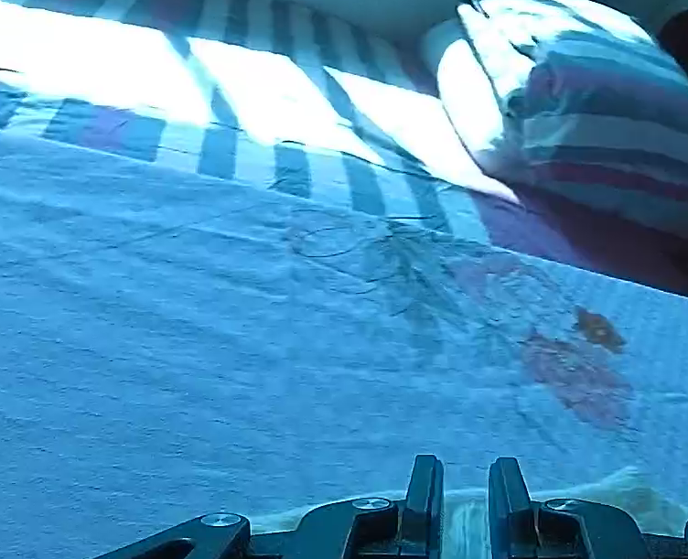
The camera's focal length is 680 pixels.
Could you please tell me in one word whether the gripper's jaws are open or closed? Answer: Open
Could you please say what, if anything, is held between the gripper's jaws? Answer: Nothing is held
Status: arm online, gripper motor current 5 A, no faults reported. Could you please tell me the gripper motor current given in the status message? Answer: 5 A
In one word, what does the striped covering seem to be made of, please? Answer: Fabric
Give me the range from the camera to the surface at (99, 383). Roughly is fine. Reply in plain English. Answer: About 8 inches from the camera.
